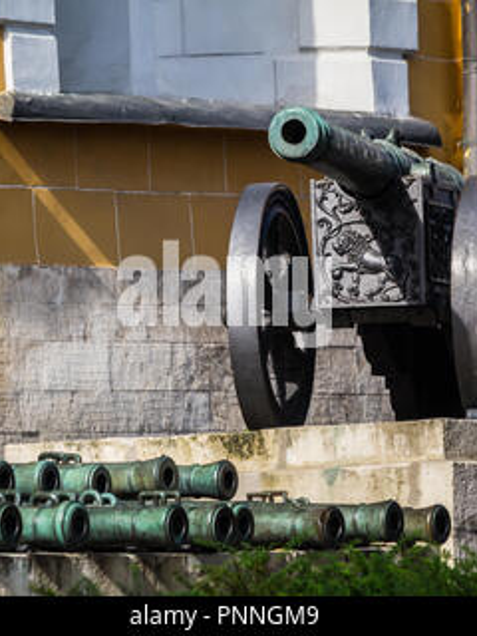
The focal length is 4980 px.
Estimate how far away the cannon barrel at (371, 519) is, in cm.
1846.9
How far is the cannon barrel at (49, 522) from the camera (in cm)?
1696.9
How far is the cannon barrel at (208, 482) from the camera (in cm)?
2010.9
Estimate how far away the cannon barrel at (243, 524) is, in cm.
1795.3
